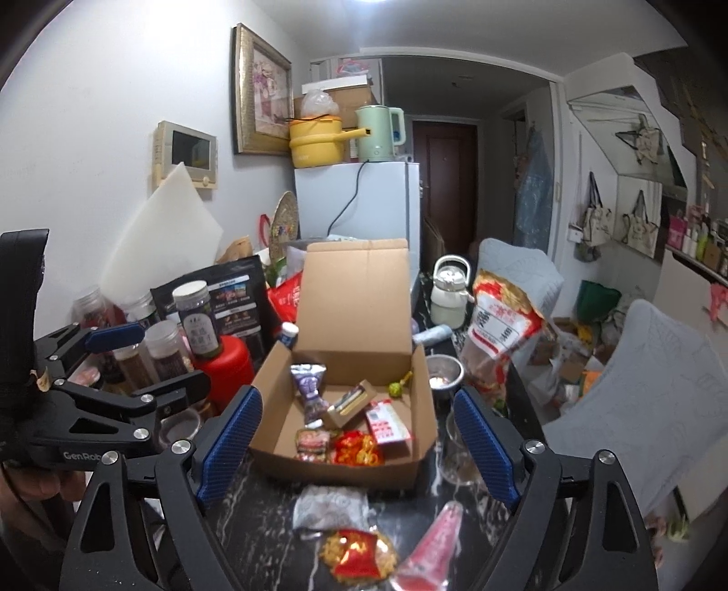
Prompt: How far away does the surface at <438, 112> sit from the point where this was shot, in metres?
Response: 2.847

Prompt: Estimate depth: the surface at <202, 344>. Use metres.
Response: 0.384

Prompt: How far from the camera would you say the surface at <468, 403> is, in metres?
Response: 0.099

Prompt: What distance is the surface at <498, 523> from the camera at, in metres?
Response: 0.271

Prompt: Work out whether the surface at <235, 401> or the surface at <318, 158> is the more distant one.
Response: surface at <318, 158>

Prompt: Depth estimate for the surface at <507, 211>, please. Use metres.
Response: 2.802

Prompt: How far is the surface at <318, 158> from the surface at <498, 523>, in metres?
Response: 1.196

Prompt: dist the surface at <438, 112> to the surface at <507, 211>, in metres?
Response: 1.574

